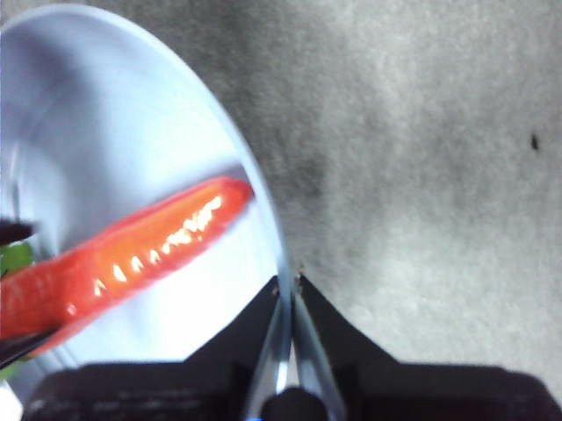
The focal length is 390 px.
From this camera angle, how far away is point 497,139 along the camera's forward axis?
0.14m

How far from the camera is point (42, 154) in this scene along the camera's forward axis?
19.0cm

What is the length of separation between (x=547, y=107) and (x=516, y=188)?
0.096 feet

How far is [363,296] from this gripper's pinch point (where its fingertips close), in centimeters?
6.4

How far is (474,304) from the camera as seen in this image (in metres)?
0.16

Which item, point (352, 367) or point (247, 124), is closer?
point (352, 367)

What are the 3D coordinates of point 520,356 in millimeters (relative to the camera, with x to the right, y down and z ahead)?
(90, 57, 153)

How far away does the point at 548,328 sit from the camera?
0.487 feet

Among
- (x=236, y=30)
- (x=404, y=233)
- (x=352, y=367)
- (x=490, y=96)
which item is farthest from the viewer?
(x=236, y=30)

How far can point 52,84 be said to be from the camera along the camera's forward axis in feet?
0.56

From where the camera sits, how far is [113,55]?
0.512ft

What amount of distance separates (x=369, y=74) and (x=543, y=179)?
0.08 meters

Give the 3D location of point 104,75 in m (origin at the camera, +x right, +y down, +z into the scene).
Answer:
(-0.075, -0.055, 0.163)

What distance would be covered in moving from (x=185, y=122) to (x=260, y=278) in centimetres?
6.9

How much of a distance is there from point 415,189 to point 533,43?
0.06m

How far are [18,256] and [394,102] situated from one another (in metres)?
0.19

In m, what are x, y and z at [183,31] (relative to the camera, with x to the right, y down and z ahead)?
(-0.052, -0.090, 0.200)

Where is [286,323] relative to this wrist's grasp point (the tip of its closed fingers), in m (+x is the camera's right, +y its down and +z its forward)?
(-0.001, 0.004, -0.007)

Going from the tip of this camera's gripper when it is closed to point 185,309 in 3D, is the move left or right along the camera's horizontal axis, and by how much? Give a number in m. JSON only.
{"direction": "left", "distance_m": 0.045}

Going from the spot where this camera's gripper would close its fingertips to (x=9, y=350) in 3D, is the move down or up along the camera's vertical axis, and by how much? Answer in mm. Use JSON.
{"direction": "down", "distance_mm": 27}

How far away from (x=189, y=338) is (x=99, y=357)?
0.170 ft

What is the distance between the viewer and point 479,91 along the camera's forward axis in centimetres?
14.6

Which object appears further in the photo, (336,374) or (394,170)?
(394,170)

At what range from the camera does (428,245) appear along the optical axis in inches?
6.36

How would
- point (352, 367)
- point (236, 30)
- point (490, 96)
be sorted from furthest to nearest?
point (236, 30), point (490, 96), point (352, 367)

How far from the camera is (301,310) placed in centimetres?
10.5

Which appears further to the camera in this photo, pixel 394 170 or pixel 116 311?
pixel 116 311
